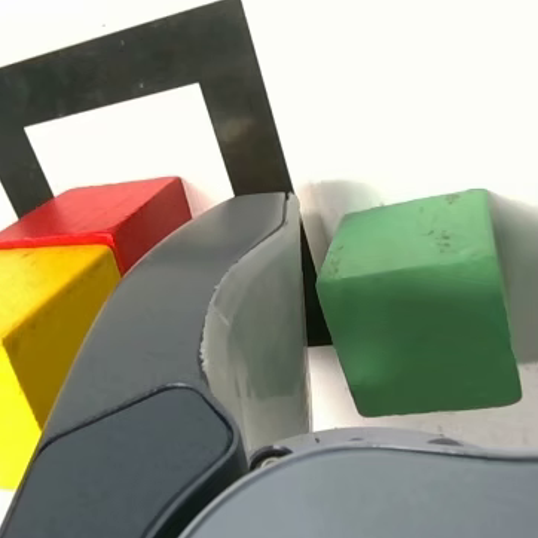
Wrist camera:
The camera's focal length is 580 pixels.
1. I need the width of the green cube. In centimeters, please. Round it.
4 cm.
